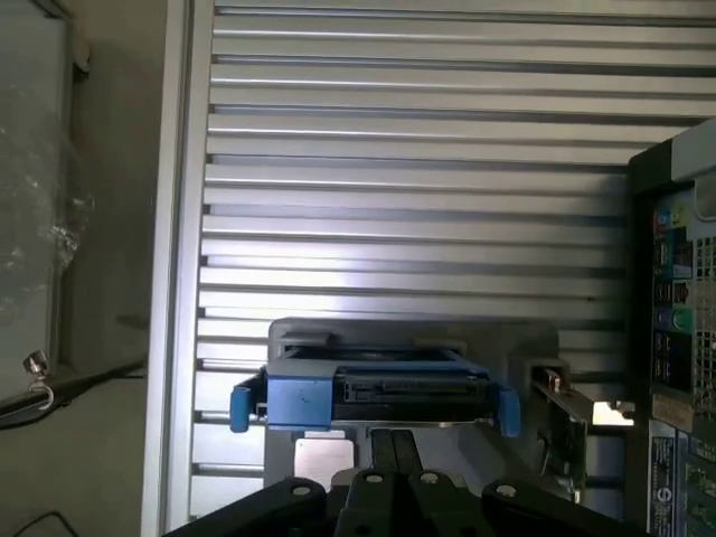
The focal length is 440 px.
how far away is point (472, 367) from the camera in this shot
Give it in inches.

8.4 inches, roughly.

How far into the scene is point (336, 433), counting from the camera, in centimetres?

Looks like 30.8 centimetres.

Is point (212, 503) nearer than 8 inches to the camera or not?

Nope.

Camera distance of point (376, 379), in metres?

It's 0.179 metres away.

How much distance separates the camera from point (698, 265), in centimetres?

Maybe 26.9 centimetres.

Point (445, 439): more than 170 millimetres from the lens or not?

Yep.

